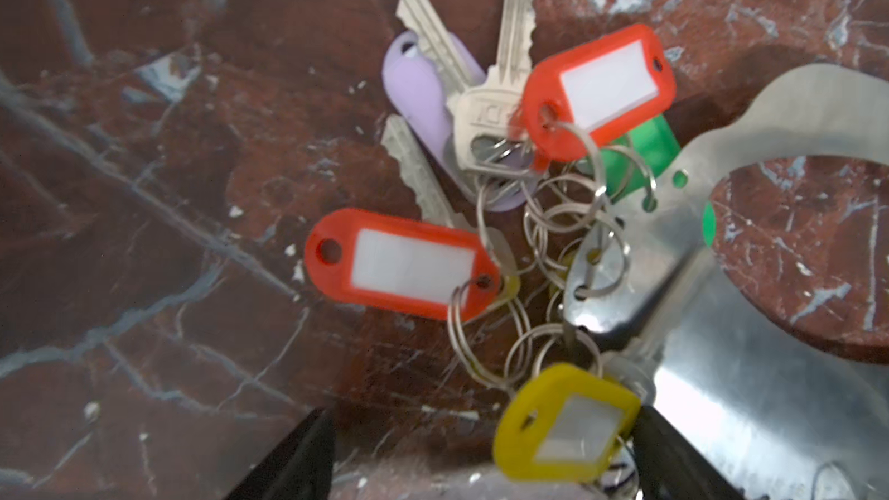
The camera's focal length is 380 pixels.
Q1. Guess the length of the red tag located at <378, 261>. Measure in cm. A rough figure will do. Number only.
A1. 5

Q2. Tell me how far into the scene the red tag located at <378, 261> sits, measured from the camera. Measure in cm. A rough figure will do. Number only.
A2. 9

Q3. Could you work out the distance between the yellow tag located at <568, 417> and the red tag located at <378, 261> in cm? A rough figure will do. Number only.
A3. 5

